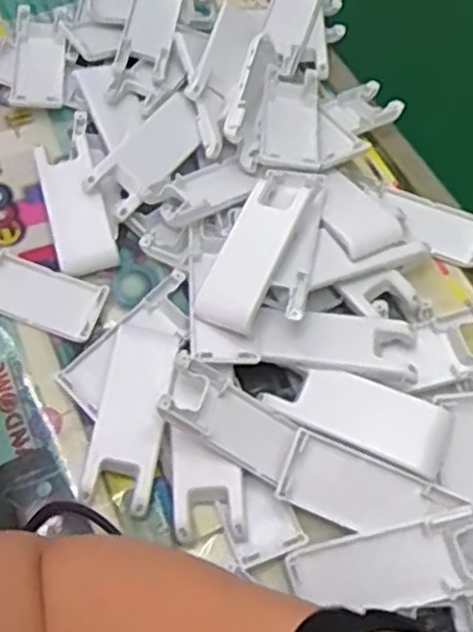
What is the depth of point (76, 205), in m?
0.50
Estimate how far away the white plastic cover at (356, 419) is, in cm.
42.2
